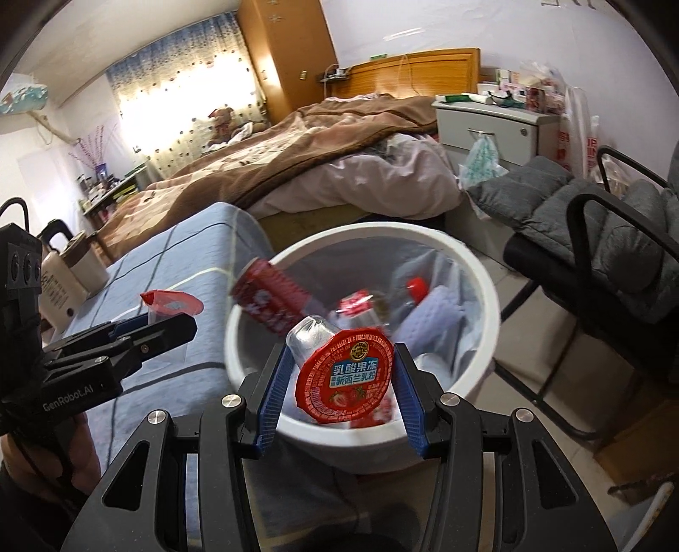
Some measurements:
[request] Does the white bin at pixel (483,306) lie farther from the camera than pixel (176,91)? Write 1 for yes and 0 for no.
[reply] 0
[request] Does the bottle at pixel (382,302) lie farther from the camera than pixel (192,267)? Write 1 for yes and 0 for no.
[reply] 0
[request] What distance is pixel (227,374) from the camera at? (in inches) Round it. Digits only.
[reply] 8
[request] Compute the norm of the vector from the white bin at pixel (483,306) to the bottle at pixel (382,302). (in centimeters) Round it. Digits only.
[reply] 11
